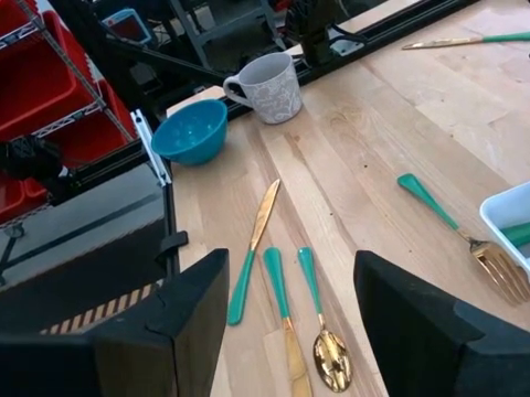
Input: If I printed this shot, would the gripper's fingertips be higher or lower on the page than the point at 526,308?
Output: Higher.
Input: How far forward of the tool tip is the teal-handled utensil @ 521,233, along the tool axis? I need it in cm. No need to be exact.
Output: 23 cm.
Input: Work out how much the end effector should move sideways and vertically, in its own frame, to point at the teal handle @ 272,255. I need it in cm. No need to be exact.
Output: 1 cm right / 17 cm down.
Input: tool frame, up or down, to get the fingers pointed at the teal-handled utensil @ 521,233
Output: Down.
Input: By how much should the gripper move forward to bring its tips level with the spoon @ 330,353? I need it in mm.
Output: 182 mm.
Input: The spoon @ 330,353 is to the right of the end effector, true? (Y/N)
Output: Y.
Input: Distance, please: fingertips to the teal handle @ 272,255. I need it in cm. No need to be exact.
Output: 36 cm.
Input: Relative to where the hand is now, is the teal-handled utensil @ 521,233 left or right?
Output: Right.
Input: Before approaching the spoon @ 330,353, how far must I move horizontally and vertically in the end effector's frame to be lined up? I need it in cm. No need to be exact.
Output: 6 cm right / 21 cm down.
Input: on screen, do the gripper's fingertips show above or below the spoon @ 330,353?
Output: Above.
